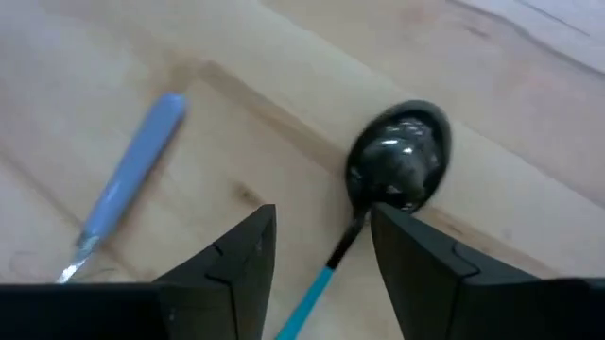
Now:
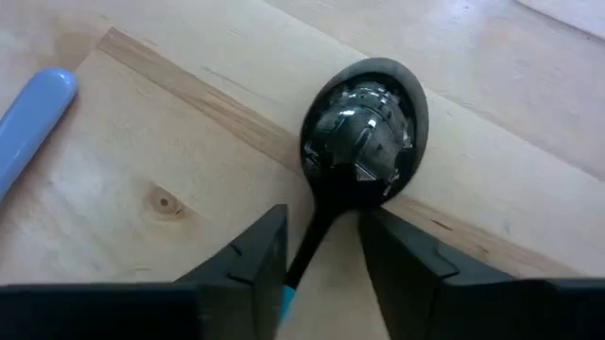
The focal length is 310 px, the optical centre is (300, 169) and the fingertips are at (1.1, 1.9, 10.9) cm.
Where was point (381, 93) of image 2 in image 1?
[419, 126]
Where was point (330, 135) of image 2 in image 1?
[373, 161]
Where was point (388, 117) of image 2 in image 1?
[421, 145]
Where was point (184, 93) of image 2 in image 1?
[260, 113]
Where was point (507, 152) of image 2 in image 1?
[514, 175]
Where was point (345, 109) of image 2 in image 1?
[388, 139]
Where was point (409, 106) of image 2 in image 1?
[439, 134]
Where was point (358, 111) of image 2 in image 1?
[398, 142]
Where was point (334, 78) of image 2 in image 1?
[382, 115]
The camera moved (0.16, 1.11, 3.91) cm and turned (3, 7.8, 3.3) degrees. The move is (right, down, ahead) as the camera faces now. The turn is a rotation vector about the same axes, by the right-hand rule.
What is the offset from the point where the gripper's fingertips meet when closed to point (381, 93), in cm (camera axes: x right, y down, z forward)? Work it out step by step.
Match in image 1: (419, 126)
Lens distortion: small
With the camera's turn undone = (419, 126) rotated by (-3, -7.8, -3.3) degrees = (370, 139)
Shift in y = 139 - 93 = 46 px
Pixels from centre = 139 - 169 = -30 px
Depth = (focal length * move down - pixels from centre * move ahead) / shift = (310 * 1.11 - (-30) * 3.91) / 46 = (344.1 - (-117.3)) / 46 = 461.4 / 46 = 10.0 cm
Right of the camera = (x - centre x) * depth / focal length = (381 - 300) * 10.0 / 310 = 2.6 cm
Down from the camera = (y - centre y) * depth / focal length = (93 - 169) * 10.0 / 310 = -2.5 cm
From the fingertips = (right, down, depth) - fingertips = (2.6, -2.5, 10.0) - (1.1, 1.9, 10.9) = (1.5, -4.4, -0.9) cm
Would the fingertips close on that exact spot? no
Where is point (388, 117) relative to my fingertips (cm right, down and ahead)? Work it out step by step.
Match in image 1: (421, 145)
Lens distortion: small
With the camera's turn undone = (421, 145) rotated by (-3, -7.8, -3.3) degrees = (373, 157)
Shift in y = 157 - 117 = 40 px
Pixels from centre = 157 - 169 = -12 px
Depth = (focal length * move down - pixels from centre * move ahead) / shift = (310 * 1.11 - (-12) * 3.91) / 40 = (344.1 - (-46.92)) / 40 = 391.02 / 40 = 9.8 cm
Right of the camera = (x - centre x) * depth / focal length = (388 - 300) * 9.8 / 310 = 2.8 cm
Down from the camera = (y - centre y) * depth / focal length = (117 - 169) * 9.8 / 310 = -1.6 cm
From the fingertips = (right, down, depth) - fingertips = (2.8, -1.6, 9.8) - (1.1, 1.9, 10.9) = (1.7, -3.5, -1.1) cm
Would the fingertips close on that exact spot? no
